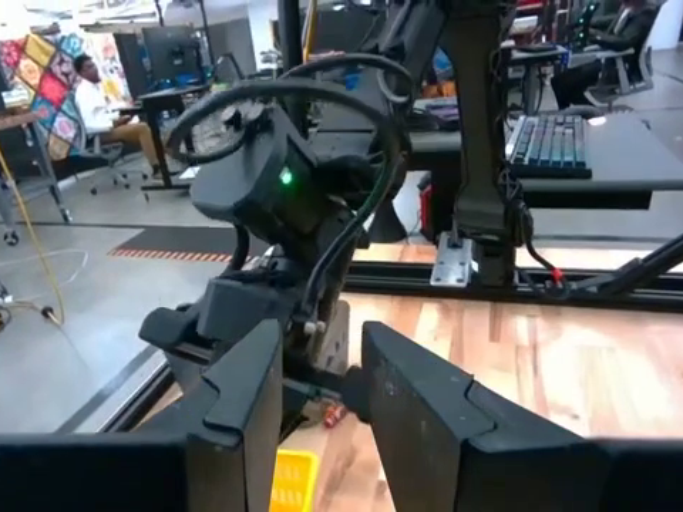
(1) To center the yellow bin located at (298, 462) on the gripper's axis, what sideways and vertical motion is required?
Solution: 0.1 inches to the right / 9.0 inches down
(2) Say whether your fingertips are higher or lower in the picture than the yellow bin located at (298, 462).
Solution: higher
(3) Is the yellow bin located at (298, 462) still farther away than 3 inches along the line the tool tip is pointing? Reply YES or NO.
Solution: YES
